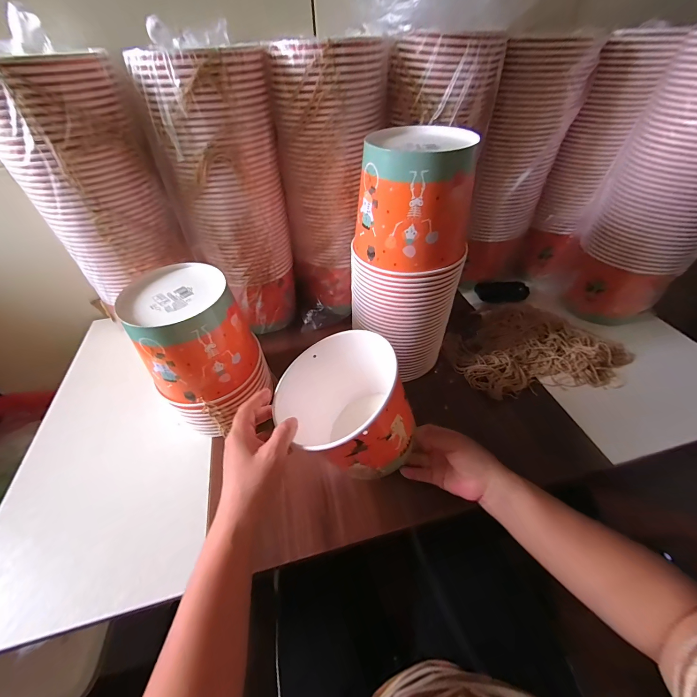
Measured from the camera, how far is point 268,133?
0.440 m

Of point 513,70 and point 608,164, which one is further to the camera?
point 608,164

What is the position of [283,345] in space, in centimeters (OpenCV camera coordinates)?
(-13.9, -0.6, 64.3)

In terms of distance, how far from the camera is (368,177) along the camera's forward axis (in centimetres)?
35.8

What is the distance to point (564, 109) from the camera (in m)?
0.477

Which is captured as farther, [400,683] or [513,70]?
[513,70]

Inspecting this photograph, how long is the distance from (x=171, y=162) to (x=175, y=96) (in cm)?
7.9

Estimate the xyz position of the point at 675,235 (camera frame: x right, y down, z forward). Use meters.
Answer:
(0.552, -0.191, 0.528)

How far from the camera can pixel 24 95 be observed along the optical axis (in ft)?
1.064

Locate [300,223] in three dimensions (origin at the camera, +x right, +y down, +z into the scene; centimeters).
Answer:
(-8.5, -22.0, 54.0)

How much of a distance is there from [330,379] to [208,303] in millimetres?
194

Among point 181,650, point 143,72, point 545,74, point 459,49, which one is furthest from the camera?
point 545,74

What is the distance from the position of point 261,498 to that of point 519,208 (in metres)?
0.653

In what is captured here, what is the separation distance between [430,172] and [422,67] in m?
0.216

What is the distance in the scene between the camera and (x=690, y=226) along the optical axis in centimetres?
50.8

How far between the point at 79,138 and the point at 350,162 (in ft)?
1.124

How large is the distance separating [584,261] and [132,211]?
814 mm

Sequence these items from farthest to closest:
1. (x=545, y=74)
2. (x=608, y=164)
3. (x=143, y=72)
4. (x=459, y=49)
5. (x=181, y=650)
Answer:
(x=608, y=164), (x=545, y=74), (x=459, y=49), (x=143, y=72), (x=181, y=650)

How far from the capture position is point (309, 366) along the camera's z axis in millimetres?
437

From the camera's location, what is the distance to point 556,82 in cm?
45.5

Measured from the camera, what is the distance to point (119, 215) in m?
0.423

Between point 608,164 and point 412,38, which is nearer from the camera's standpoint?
point 412,38

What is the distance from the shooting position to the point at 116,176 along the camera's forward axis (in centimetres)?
40.2
